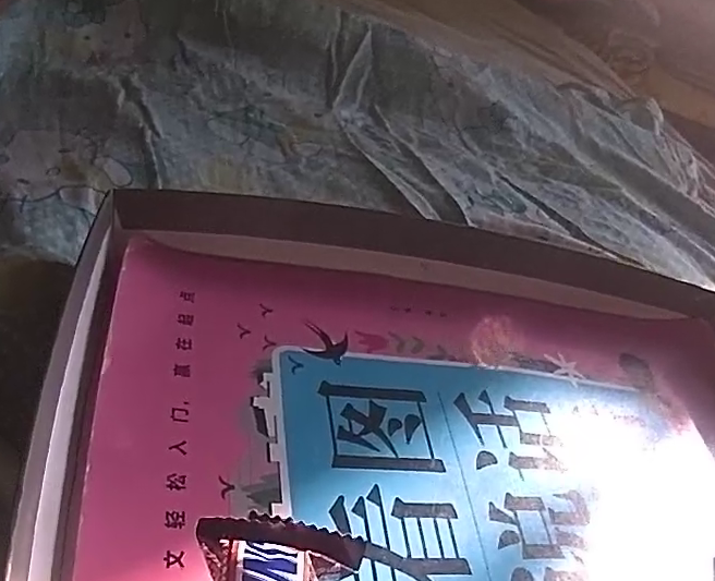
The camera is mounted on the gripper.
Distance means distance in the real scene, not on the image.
Say how far pixel (193, 331) is from pixel (607, 275). No need to be exact. Say it as you would aloud.
Answer:
One hundred ninety-two millimetres.
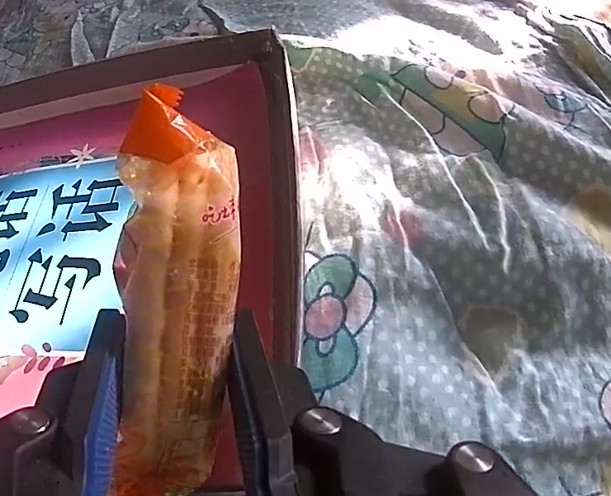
Say how far pixel (532, 459) is from pixel (512, 232). No need to be exact. Say it as you would aloud.
Answer:
Eighty-two millimetres.
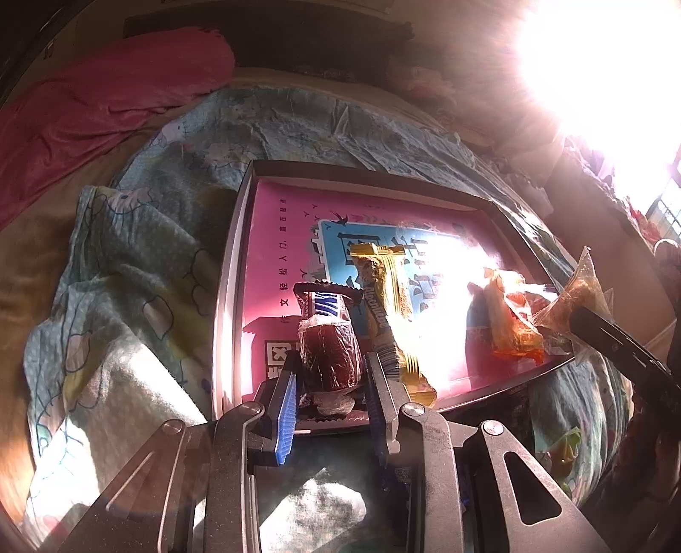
Say how far pixel (251, 416) is from pixel (493, 387). No need to be exact. Say it as you would aloud.
Answer:
One hundred forty-seven millimetres.
